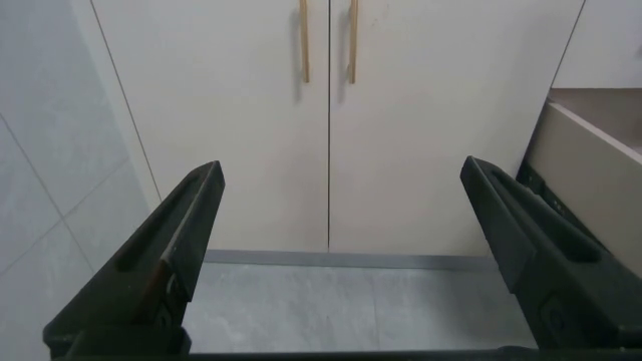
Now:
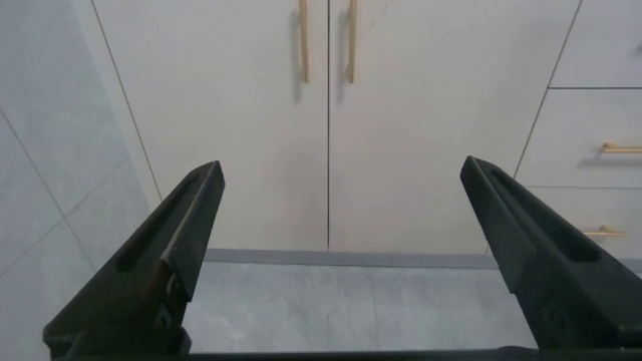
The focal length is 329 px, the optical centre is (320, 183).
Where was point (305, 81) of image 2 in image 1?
[306, 82]
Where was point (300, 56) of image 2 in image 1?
[301, 56]
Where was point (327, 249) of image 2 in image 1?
[327, 250]
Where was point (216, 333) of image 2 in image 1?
[215, 334]
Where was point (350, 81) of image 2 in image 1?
[351, 82]
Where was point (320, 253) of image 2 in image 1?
[320, 254]
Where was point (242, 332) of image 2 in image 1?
[242, 333]
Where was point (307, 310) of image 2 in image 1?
[307, 311]
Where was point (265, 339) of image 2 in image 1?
[265, 340]
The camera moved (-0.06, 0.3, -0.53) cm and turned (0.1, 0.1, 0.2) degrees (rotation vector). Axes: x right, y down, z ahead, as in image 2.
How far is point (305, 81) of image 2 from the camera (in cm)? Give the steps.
Same point in image 1: (306, 82)
Lens distortion: small
With the camera's turn undone = (306, 82) rotated by (-0.1, -0.1, -0.2) degrees = (305, 83)
Shift in y = 83 - 81 = 2 px, too small to triangulate
Depth ~ 58.8 cm
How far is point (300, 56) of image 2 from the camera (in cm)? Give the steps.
Same point in image 1: (301, 56)
Lens distortion: small
With the camera's turn undone = (301, 56) rotated by (-0.1, -0.1, -0.2) degrees = (300, 57)
Shift in y = 57 - 56 = 1 px, too small to triangulate
Depth ~ 58.1 cm
